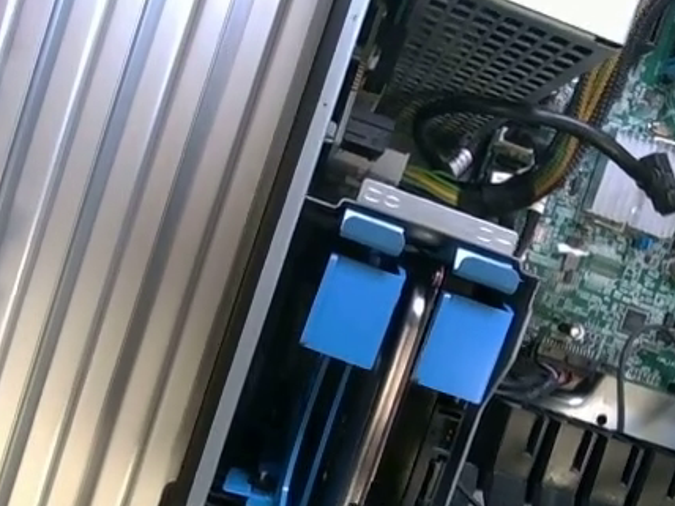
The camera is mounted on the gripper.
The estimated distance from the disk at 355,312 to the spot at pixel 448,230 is 3.3 centimetres.
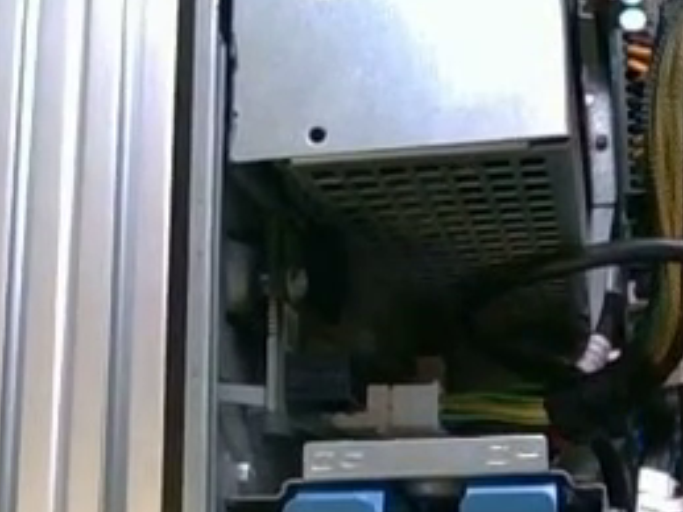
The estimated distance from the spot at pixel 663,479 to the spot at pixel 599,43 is 15.7 centimetres.
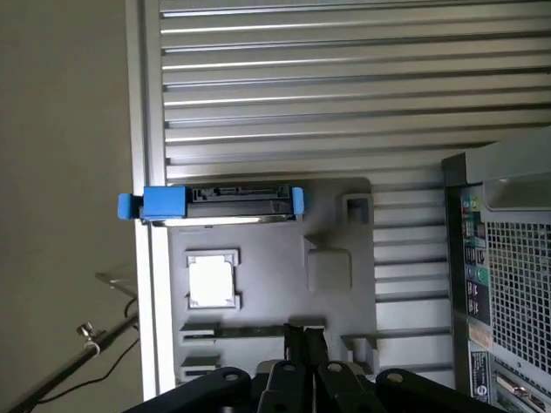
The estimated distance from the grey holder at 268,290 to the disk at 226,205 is 17.2 centimetres.
